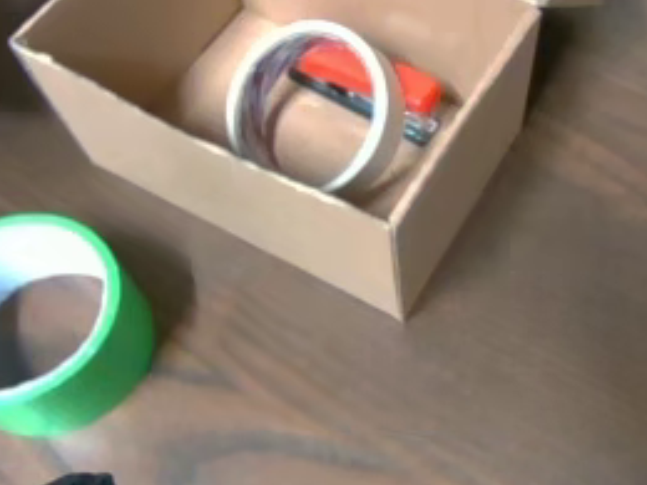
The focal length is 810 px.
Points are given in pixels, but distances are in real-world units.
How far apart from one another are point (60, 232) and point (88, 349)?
0.059 m

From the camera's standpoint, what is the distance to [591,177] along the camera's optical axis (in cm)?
42.5

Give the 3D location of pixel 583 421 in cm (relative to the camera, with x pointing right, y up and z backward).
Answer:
(12.2, -8.5, -36.6)

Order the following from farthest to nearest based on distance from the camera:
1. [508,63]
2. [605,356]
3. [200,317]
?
[200,317] → [605,356] → [508,63]

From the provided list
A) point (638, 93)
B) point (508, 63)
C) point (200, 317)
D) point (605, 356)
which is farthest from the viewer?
point (638, 93)

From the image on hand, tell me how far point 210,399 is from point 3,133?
19.7cm

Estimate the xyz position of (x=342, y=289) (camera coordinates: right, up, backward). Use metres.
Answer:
(0.011, -0.024, -0.410)

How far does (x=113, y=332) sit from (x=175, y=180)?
80mm

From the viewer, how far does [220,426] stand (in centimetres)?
39.0

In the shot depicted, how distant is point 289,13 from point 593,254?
0.225 meters

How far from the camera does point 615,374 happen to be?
37.3cm

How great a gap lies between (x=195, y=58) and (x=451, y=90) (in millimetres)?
149

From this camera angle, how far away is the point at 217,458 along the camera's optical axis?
38.4 centimetres

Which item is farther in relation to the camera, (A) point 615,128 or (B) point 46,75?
(A) point 615,128

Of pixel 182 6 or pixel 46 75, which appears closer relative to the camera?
pixel 46 75

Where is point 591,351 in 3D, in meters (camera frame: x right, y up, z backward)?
(0.131, -0.054, -0.380)

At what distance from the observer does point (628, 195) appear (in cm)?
41.7

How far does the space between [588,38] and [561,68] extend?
3.0 cm

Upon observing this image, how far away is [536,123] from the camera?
0.445 metres

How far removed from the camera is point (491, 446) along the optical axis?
14.45 inches

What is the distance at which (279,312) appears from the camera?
1.354ft

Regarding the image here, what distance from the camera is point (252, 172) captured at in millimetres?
341

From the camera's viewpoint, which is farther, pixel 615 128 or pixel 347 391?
pixel 615 128
